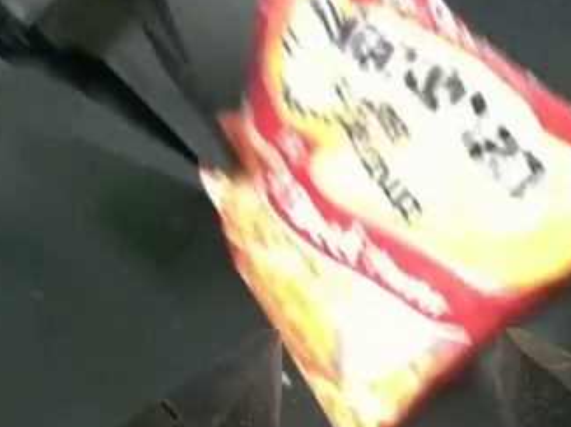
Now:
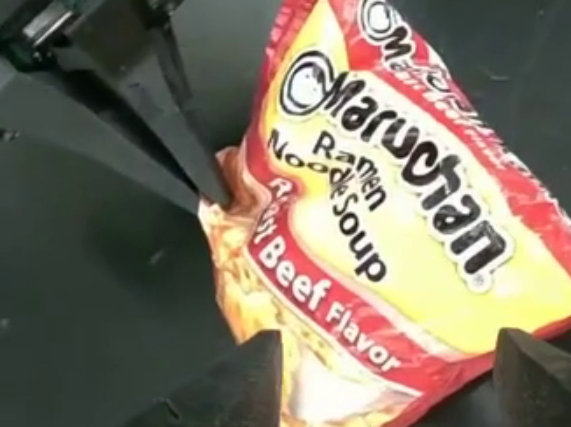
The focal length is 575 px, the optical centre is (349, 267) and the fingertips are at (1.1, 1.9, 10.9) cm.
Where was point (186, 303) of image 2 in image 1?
[209, 277]
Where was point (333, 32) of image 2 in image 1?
out of view
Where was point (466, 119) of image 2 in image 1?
[482, 47]
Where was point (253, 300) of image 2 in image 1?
[283, 261]
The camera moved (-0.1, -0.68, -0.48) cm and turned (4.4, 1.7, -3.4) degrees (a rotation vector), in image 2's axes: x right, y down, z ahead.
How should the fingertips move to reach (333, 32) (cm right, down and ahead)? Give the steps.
Match in image 1: out of view, so can't triangulate
Estimated depth ≈ 16.7 cm
Right of the camera = (x - centre x) × depth / focal length = (333 - 349) × 16.7 / 575 = -0.5 cm
Down from the camera = (y - centre y) × depth / focal length = (32 - 267) × 16.7 / 575 = -6.8 cm
Offset = (right, down, depth) - fingertips = (-0.5, -6.8, 16.7) - (1.1, 1.9, 10.9) = (-1.6, -8.7, 5.8) cm
If I closed now, would that point be between the fingertips? no
